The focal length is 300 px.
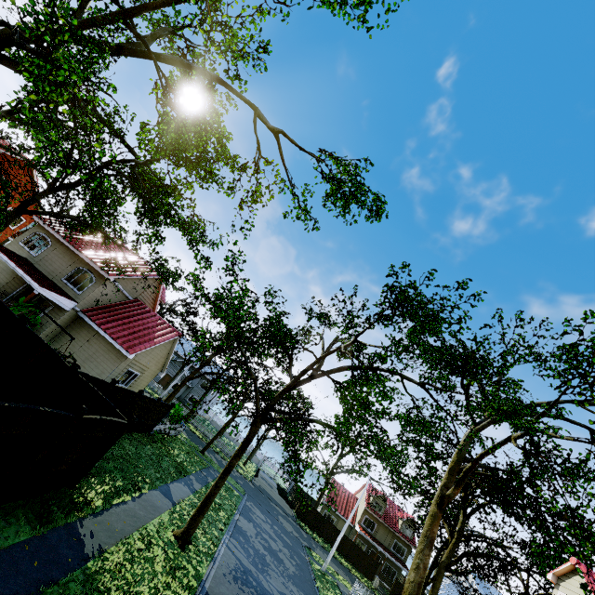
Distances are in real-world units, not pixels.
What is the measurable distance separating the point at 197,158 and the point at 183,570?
15.0 metres

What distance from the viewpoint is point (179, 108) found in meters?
16.3

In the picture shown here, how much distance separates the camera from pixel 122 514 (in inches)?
409

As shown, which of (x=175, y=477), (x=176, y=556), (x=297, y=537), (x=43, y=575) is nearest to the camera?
(x=43, y=575)

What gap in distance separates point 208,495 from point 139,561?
3581mm

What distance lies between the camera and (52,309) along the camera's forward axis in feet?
67.1

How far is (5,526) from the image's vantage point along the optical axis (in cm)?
664

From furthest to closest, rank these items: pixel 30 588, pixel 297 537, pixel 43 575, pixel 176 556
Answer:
pixel 297 537 > pixel 176 556 > pixel 43 575 > pixel 30 588

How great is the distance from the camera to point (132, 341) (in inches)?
829

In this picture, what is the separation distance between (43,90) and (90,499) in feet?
46.4

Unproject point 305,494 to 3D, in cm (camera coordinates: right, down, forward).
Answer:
(154, 3821, 5781)

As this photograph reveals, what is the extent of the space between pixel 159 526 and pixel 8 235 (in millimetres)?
32997

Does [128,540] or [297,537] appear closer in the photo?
[128,540]

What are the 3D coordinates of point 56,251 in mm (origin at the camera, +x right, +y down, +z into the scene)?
(-18157, -3464, 22391)

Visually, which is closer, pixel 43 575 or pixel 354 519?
pixel 43 575

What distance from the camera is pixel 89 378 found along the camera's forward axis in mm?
11938

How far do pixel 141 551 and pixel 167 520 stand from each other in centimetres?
341

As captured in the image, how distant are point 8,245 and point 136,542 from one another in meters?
23.9

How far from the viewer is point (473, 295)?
988 cm

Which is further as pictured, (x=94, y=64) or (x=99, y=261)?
(x=99, y=261)

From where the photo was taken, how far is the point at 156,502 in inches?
516

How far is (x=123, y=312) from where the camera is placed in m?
23.2

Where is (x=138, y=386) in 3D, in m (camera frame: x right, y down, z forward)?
(-12.95, 7.21, 24.17)
